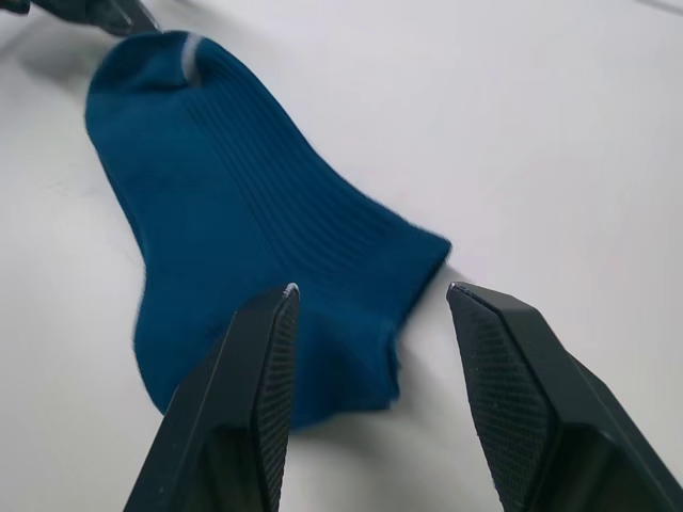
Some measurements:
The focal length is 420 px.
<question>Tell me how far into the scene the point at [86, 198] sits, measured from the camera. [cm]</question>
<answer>20.2 cm</answer>
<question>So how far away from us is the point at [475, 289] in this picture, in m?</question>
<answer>0.090 m</answer>
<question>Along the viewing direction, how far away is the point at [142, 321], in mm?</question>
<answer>138 mm</answer>
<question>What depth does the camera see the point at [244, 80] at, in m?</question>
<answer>0.185 m</answer>
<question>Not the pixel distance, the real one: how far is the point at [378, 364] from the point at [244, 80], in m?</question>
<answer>0.140 m</answer>
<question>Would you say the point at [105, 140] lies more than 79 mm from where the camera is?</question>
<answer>yes</answer>
